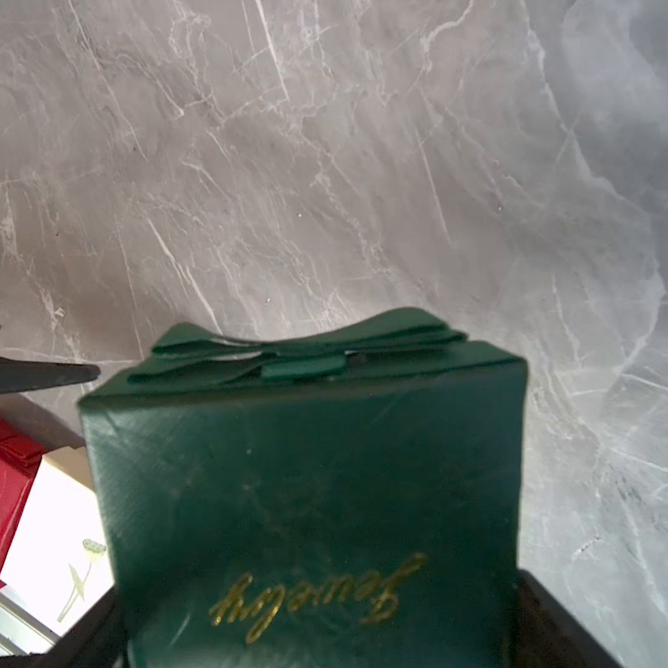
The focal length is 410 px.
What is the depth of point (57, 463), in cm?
26.0
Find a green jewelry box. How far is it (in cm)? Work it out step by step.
Location: (305, 470)
Edges: (103, 522), (517, 520)
Apparent size = √((517 − 103)² + (522 − 520)²) = 414 px
Real size ≈ 8.1 cm
Distance from the camera = focal length × real size ÷ apparent size = 410 × 8.1 ÷ 414 = 8.0 cm
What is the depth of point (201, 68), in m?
0.26
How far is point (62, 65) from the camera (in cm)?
27.6
